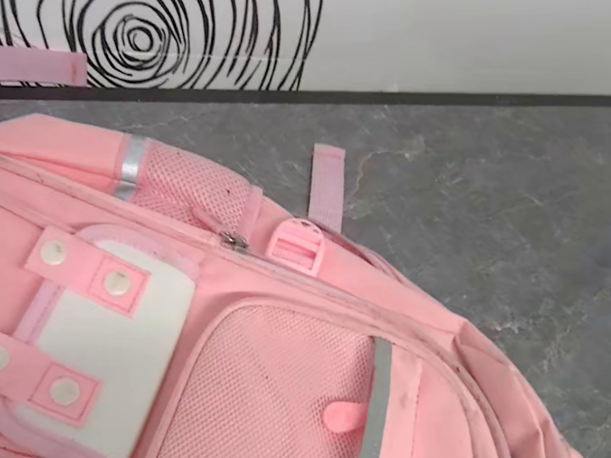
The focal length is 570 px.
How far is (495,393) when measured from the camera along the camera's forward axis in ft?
0.97

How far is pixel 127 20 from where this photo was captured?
0.47 m

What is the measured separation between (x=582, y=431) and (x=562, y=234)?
0.17 meters

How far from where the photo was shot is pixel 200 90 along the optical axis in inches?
20.11

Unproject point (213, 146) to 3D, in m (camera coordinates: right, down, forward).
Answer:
(-0.072, -0.056, 0.448)

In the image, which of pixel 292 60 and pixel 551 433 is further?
pixel 292 60

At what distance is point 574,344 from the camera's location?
0.41 m

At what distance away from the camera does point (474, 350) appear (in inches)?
12.27

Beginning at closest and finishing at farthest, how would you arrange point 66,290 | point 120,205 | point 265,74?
point 66,290, point 120,205, point 265,74

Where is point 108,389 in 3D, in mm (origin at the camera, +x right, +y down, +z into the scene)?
(-88, 68, 243)

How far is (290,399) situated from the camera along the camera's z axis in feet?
0.88

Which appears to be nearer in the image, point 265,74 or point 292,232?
point 292,232

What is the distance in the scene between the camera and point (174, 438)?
24.0 cm

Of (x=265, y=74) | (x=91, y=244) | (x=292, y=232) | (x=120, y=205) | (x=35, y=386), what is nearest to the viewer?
(x=35, y=386)

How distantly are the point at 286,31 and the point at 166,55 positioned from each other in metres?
0.10

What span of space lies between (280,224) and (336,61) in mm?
245

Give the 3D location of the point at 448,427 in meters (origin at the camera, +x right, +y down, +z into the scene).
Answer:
(0.071, 0.093, 0.275)

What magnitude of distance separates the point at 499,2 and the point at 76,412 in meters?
0.50

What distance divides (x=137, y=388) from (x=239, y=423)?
0.161ft

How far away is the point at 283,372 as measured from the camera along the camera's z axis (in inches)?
10.84

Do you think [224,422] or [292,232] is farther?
[292,232]

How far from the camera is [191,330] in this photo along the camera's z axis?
27.5cm

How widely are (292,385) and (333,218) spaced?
17.3 cm
